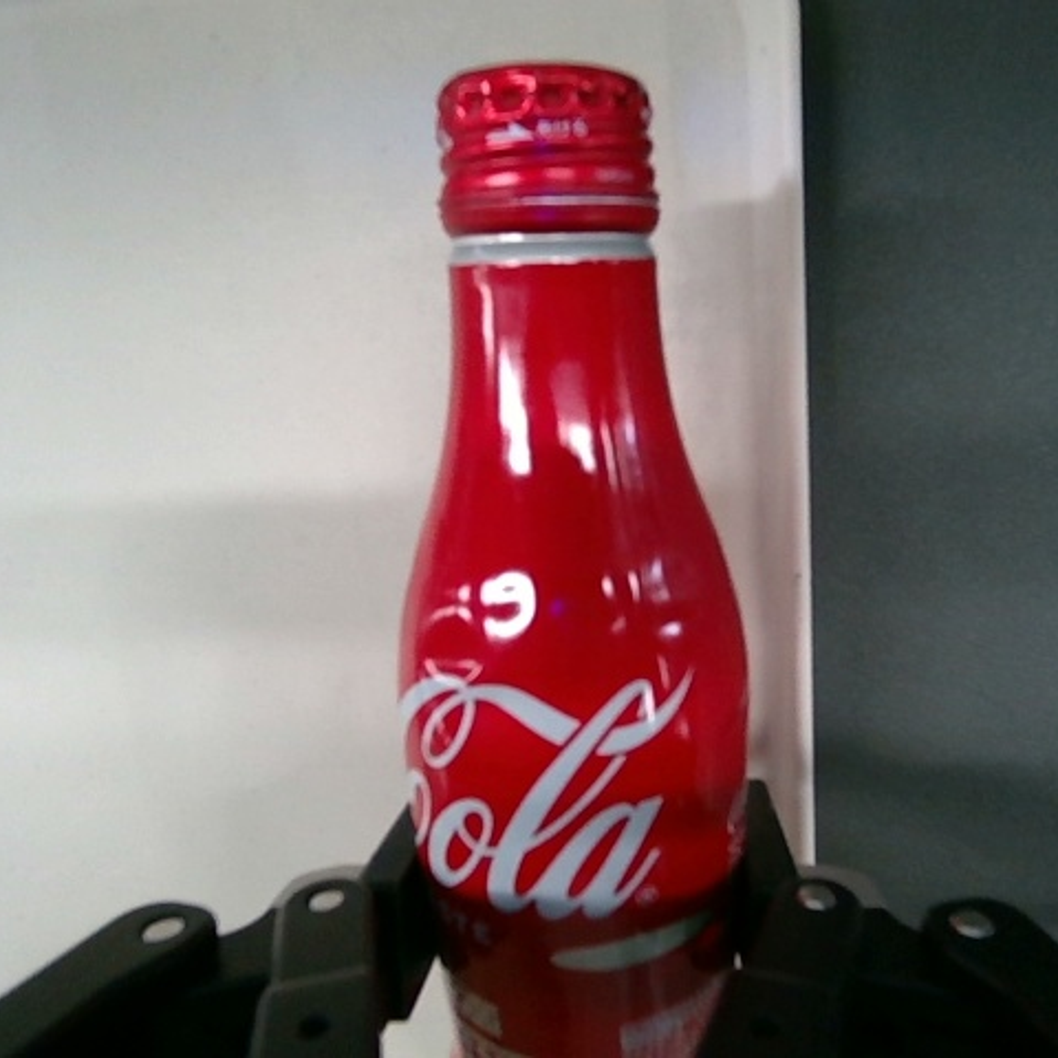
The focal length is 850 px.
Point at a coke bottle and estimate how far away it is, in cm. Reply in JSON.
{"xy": [565, 596], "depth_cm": 10.0}
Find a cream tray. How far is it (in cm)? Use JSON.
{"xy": [166, 439], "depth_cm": 19.2}
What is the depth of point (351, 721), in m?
0.194
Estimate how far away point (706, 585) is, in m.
0.109
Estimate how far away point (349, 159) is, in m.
0.177
